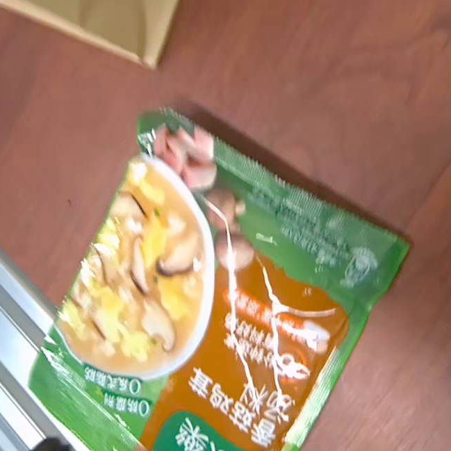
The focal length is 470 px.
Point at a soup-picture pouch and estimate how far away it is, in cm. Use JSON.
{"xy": [231, 281], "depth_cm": 19.5}
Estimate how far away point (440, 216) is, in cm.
18.0
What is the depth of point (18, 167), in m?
0.25
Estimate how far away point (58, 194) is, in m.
0.24
